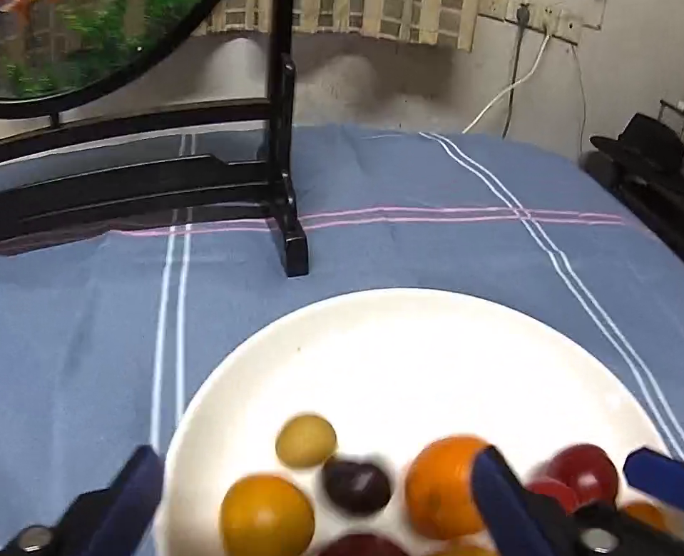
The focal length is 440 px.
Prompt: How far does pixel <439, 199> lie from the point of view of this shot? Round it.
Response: about 40 cm

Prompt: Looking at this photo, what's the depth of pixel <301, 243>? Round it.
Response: about 31 cm

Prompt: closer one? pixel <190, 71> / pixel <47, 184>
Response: pixel <47, 184>

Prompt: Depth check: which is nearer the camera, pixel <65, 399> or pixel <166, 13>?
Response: pixel <65, 399>

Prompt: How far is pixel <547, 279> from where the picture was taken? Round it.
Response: about 32 cm

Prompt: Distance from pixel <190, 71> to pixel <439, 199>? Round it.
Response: about 70 cm

